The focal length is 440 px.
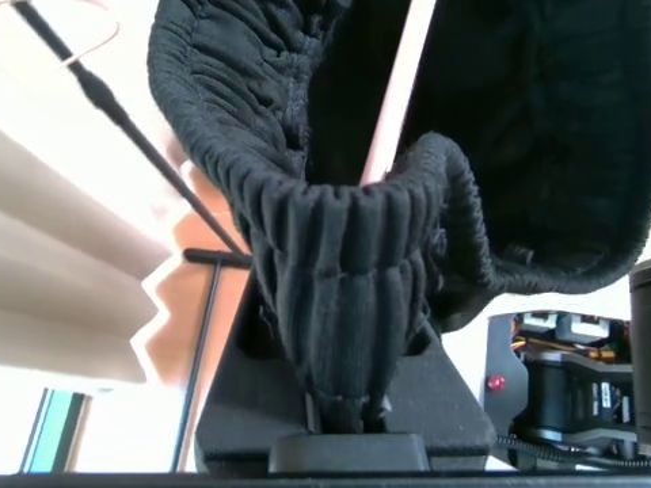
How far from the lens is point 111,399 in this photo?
47.84 inches

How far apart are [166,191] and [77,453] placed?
0.789m

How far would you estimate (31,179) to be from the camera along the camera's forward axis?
0.785 meters

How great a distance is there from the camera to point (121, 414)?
120.0cm

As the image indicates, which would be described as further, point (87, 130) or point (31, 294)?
point (87, 130)

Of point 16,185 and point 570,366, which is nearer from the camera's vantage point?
point 16,185

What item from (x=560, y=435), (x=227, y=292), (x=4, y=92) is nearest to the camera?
(x=4, y=92)

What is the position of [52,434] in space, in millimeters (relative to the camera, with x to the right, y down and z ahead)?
(-748, 524, 1136)

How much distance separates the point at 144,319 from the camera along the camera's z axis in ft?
3.994

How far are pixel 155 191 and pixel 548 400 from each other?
3.637 feet

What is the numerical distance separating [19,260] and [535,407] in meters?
1.026

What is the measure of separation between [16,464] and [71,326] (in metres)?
0.493

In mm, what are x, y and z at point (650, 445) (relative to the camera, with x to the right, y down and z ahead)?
(279, 174, 405)

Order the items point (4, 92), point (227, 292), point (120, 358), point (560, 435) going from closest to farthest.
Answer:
point (4, 92) → point (560, 435) → point (120, 358) → point (227, 292)

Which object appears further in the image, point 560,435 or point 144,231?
point 144,231

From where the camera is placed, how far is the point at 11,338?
29.57 inches

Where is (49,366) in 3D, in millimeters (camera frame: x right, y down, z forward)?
(-538, 240, 810)

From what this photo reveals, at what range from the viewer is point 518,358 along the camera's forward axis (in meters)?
0.948

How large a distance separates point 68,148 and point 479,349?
985mm

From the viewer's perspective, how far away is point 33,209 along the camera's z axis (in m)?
0.834

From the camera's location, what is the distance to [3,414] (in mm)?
1093

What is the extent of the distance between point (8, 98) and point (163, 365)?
31.26 inches

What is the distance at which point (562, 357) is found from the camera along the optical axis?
3.111ft
